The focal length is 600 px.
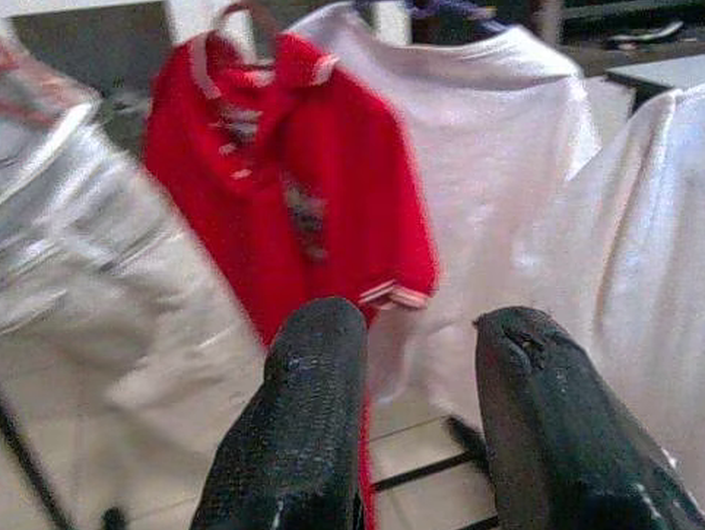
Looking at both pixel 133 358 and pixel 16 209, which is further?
pixel 133 358

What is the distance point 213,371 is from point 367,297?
6.24 inches

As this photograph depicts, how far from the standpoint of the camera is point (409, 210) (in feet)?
1.725

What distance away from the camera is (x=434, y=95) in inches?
24.11

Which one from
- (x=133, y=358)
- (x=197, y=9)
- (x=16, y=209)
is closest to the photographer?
(x=16, y=209)

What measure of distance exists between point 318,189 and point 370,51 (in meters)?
0.161

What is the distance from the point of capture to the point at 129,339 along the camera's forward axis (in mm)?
532

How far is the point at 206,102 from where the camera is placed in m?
0.596

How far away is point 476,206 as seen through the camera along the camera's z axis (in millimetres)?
646

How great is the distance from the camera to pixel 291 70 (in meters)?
0.530

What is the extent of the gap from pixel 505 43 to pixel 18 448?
0.672 m

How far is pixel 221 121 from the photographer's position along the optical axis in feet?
1.975

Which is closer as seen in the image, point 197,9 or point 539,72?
point 539,72

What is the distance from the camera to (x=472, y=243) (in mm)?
666

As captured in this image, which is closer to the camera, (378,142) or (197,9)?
(378,142)

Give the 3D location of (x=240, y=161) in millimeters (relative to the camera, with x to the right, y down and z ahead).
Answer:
(-110, -101, 594)

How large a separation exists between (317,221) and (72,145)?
0.773 feet

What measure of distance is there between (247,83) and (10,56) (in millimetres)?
202

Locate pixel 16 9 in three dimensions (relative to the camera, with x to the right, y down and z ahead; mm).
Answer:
(-472, -359, 865)

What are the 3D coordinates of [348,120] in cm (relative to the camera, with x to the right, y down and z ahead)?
(-0.4, -12.6, 52.8)

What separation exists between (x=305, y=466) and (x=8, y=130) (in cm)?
61.1

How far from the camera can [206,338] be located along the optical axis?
0.526 m

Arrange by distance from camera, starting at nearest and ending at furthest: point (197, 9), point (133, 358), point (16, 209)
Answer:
point (16, 209)
point (133, 358)
point (197, 9)
